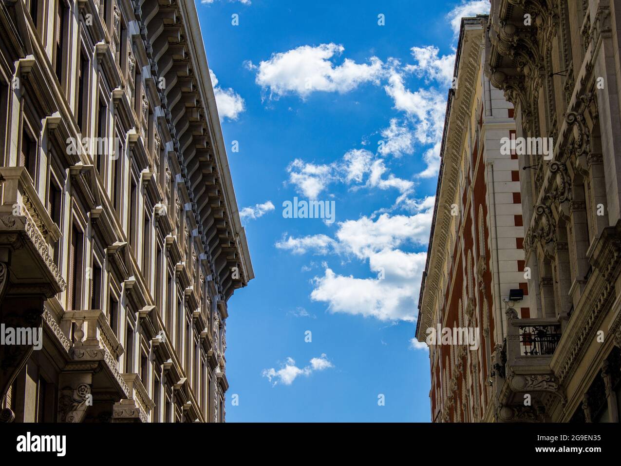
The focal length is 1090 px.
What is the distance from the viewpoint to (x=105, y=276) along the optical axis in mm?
34552

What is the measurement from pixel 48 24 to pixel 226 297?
4299 centimetres

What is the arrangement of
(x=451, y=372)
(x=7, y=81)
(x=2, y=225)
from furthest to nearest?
(x=451, y=372), (x=7, y=81), (x=2, y=225)

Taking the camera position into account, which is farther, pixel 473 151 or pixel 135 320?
pixel 473 151

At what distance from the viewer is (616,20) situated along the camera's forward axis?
25.4 m

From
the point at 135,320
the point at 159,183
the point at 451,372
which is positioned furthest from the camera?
the point at 451,372

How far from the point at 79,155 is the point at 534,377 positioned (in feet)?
49.8

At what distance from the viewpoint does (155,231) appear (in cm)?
4474

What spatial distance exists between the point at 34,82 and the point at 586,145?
14.2 meters

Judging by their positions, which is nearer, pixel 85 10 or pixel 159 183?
pixel 85 10

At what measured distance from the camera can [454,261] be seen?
7477 centimetres

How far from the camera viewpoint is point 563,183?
31824 millimetres

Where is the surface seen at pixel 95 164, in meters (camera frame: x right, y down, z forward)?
(-6.71, -2.13, 33.90)

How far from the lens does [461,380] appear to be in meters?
71.2

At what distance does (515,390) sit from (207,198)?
2828 cm

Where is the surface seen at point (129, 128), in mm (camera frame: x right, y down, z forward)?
(-6588, -3791, 39646)

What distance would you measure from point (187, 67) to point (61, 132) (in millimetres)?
19714

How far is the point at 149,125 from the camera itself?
4518cm

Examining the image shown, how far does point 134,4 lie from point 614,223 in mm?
23376

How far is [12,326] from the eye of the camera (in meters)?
24.4

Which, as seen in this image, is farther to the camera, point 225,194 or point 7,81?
point 225,194

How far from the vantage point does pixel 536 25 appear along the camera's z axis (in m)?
36.8

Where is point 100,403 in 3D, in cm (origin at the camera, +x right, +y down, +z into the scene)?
(-598, 485, 3090)
